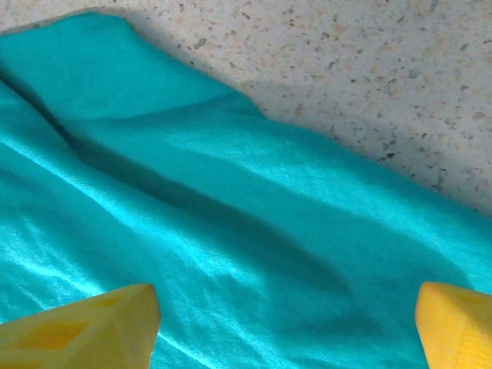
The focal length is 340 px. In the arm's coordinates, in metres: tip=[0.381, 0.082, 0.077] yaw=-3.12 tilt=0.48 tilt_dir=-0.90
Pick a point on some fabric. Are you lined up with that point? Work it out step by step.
Fabric: at (287, 252)
Where the gripper would land: (328, 241)
Offset right in the image ≈ -0.019 m
Offset up in the image ≈ -0.007 m
Image right, in the arm's axes = (cos(yaw), sin(yaw)) = (cos(-3.12), sin(-3.12)) = (-1.000, -0.022)
Image up, in the arm's axes = (-sin(yaw), cos(yaw)) = (0.022, -1.000)
Move = offset right × image right + offset up × image up = -0.019 × (-1.000, -0.022) + (-0.007) × (0.022, -1.000) = (0.019, 0.007) m
New position = tip + move = (0.381, 0.082) + (0.019, 0.007) = (0.400, 0.089) m
Length of the move = √(0.019² + 0.007²) = 0.02025 m
Lined up (within 0.02 m)? 0.02025 ≥ 0.02, so no
